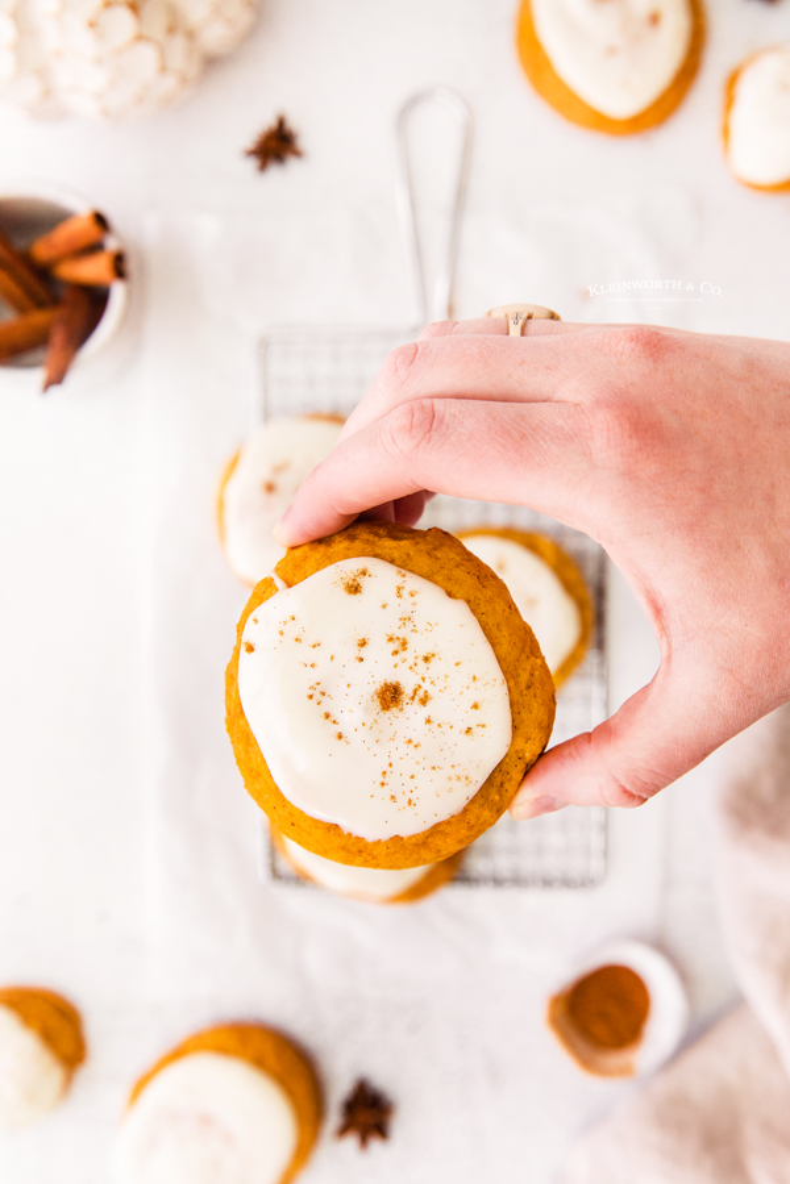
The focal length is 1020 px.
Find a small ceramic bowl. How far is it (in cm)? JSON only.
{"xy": [655, 1021], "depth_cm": 46.9}
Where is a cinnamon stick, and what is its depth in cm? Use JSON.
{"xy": [71, 330], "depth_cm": 44.7}
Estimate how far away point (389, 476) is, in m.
0.319
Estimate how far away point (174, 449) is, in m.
0.468
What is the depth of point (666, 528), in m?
0.307
